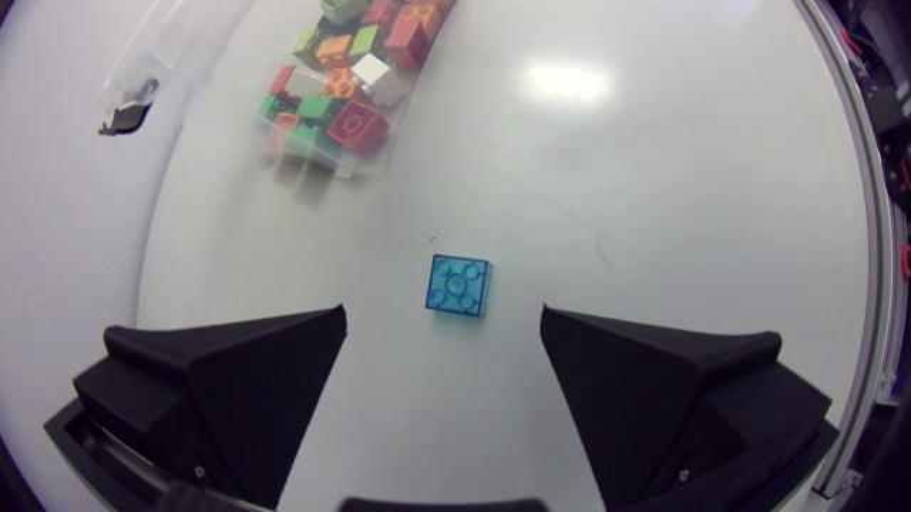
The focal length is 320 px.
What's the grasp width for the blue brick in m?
0.033 meters
